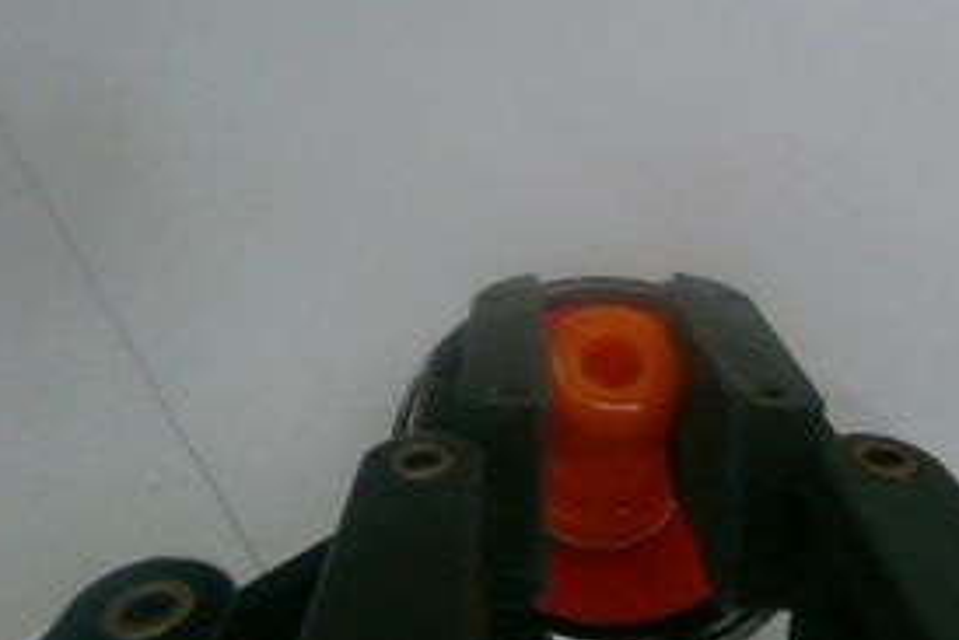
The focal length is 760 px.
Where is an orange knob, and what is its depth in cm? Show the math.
Location: (614, 354)
Endpoints: (611, 547), (617, 310)
Apparent span = sqrt((617 - 611)^2 + (547 - 310)^2) = 237 px
True span ≈ 3.0 cm
Distance from the camera = focal length * true span / apparent span = 760 * 3.0 / 237 = 9.6 cm
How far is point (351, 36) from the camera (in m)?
0.21
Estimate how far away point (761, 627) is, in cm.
10.5
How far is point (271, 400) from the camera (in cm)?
14.3
